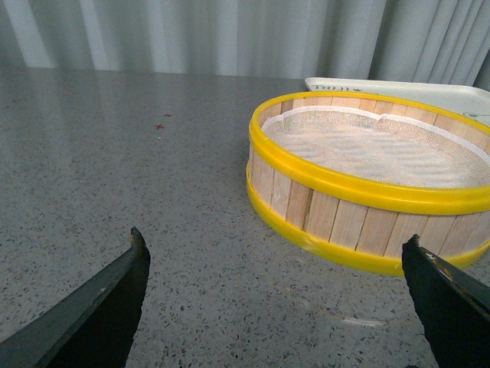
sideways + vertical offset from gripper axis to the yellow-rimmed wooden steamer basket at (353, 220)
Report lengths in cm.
It's 6.1 cm to the right and 4.6 cm down.

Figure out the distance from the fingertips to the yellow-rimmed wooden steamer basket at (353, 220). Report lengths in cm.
Close to 11.1 cm.

